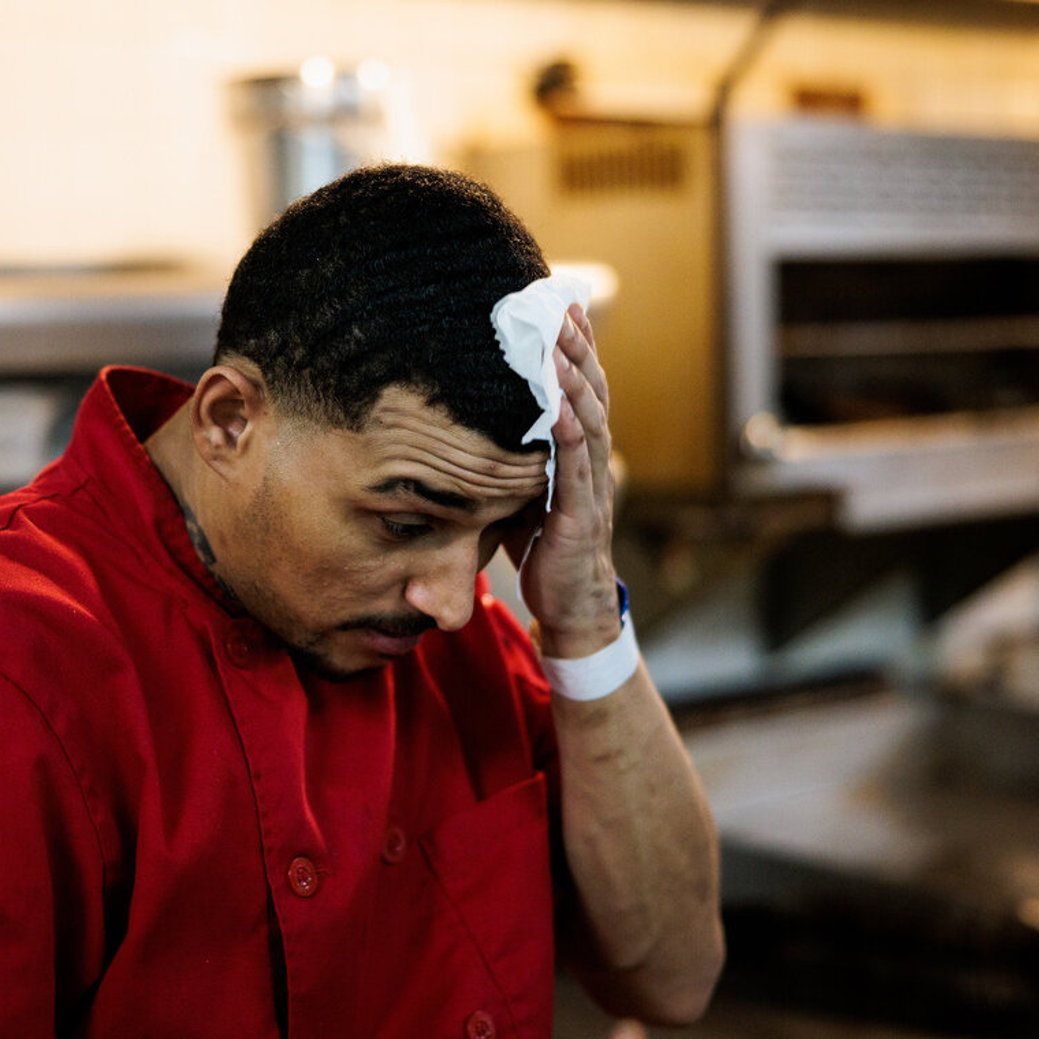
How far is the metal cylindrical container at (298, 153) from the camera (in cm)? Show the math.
Edges: (260, 75), (260, 227)
Real size ≈ 21.5 cm
Size in the image = 227 - 75 = 152 px
Focal length ≈ 1350 px
Distance = focal length · real size / size in the image = 1350 · 21.5 / 152 = 191.0 cm
